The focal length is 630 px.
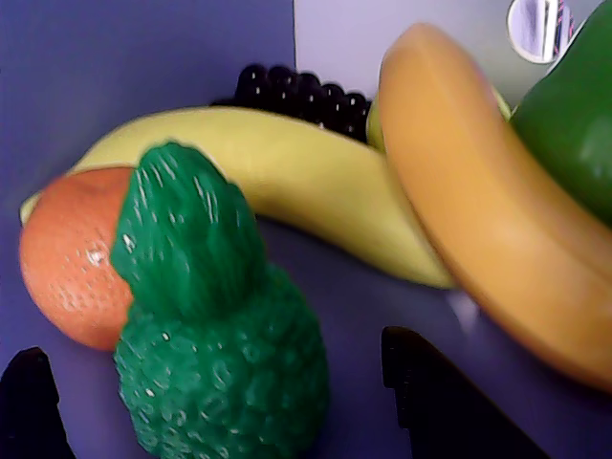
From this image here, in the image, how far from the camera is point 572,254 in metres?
0.159

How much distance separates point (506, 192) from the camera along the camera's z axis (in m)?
0.166

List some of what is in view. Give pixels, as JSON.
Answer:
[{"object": "orange", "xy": [67, 253]}, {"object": "green pear", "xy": [573, 115]}, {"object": "green pineapple", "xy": [219, 368]}]

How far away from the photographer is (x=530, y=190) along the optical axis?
0.166m

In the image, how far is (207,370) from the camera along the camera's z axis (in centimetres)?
12.5

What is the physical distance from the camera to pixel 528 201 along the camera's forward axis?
16.5 cm

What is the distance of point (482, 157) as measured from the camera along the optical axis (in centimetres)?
16.9

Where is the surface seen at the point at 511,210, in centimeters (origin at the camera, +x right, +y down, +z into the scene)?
(4.9, -0.4, 16.5)

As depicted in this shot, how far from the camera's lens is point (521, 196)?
0.165m

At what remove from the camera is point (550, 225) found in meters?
0.162
